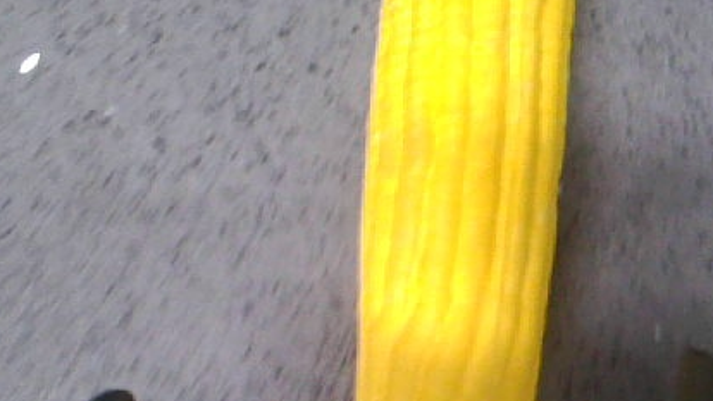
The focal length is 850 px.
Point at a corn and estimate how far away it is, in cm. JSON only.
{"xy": [471, 69], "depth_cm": 20.7}
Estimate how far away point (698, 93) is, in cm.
25.3
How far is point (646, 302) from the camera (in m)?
0.238
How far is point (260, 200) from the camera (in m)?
0.246
